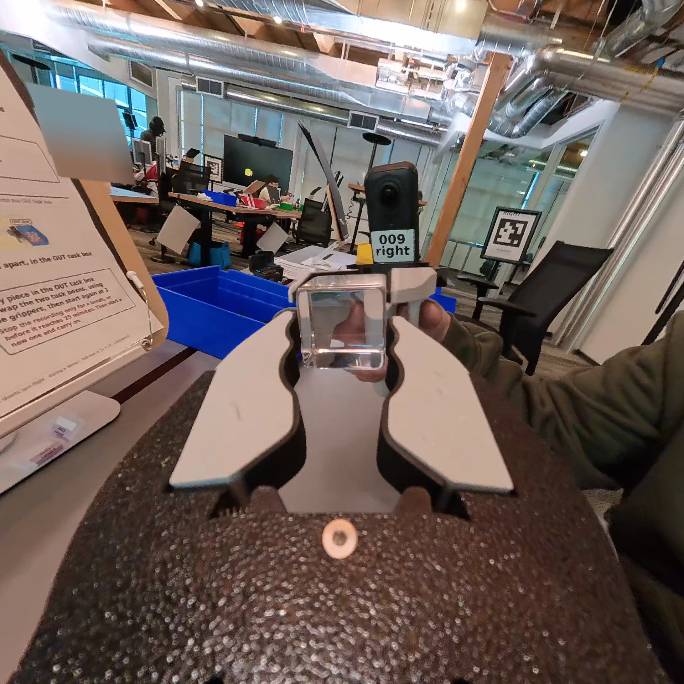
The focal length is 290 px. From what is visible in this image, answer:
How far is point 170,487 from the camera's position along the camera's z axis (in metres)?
0.06

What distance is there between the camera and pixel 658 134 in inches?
115.30

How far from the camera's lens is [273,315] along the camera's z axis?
66.2 cm

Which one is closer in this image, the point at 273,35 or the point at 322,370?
the point at 322,370

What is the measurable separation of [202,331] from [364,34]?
3.99m

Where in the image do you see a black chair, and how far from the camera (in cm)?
[537,296], 144.4 cm

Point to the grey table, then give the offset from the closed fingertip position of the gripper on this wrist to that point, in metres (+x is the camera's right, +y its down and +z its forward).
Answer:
(55, 518), offset (-0.244, 0.161, 0.102)

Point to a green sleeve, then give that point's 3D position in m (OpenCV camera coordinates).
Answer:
(573,407), at (0.285, 0.080, 0.352)

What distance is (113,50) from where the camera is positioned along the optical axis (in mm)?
4994

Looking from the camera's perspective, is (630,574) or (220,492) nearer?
(220,492)

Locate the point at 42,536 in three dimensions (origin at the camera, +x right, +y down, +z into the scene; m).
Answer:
(-0.242, 0.158, 0.232)

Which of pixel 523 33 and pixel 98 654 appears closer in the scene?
pixel 98 654

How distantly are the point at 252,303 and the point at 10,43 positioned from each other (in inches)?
324.44

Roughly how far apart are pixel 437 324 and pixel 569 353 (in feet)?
13.88

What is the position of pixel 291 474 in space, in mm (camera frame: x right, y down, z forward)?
(-13, 35, 76)

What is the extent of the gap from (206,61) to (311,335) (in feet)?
23.32

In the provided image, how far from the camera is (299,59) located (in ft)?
14.61

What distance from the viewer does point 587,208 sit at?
10.766 ft

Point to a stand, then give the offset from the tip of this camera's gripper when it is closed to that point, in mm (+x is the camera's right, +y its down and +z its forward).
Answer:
[55,277], offset (-258, -48, 117)

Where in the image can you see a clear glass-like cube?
(340, 329)

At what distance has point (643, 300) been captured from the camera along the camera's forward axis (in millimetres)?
2809

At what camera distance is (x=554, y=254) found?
148.6 cm

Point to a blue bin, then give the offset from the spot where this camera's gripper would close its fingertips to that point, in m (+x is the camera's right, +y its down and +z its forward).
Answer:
[207,307], offset (-0.215, -0.045, 0.316)
